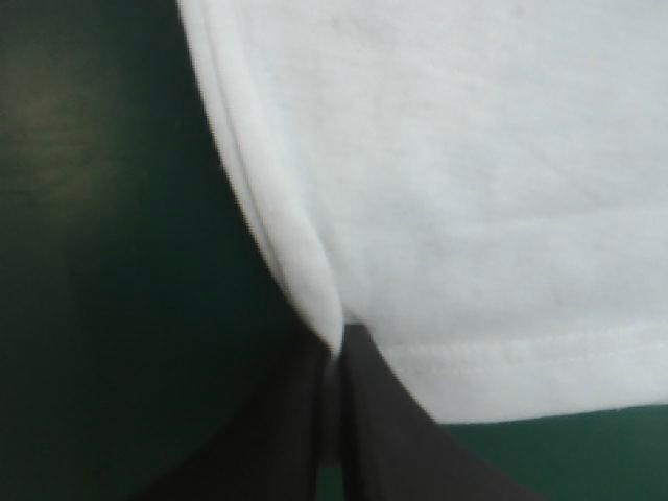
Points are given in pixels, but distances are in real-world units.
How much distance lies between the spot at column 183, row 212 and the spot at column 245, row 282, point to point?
Approx. 2 centimetres.

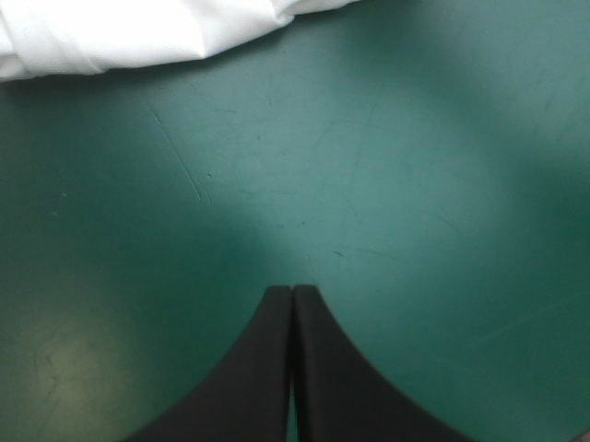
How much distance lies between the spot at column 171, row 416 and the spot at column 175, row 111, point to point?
Approx. 26 centimetres.

